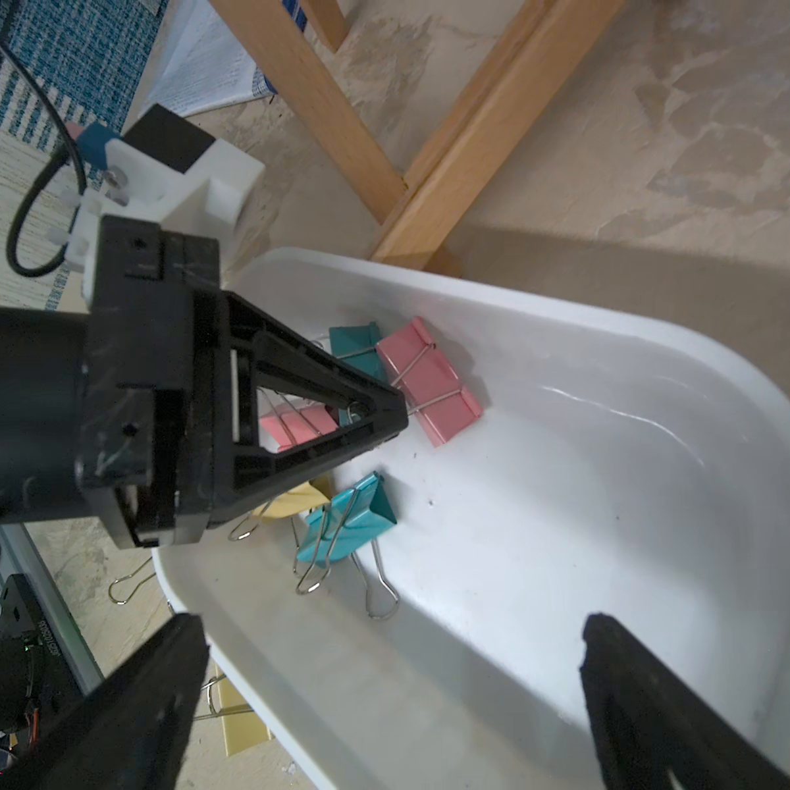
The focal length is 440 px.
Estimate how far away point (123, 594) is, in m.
0.344
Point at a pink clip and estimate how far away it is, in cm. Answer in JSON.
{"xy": [445, 404], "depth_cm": 19.6}
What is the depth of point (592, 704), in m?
0.092
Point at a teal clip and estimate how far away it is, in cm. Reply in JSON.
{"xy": [330, 541], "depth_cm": 21.9}
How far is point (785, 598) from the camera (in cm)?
10.0
